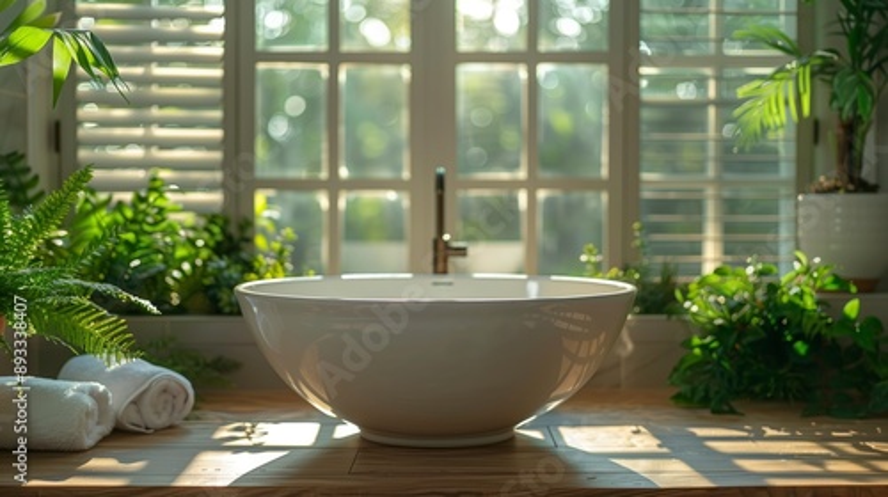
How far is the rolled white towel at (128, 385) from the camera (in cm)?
244.3
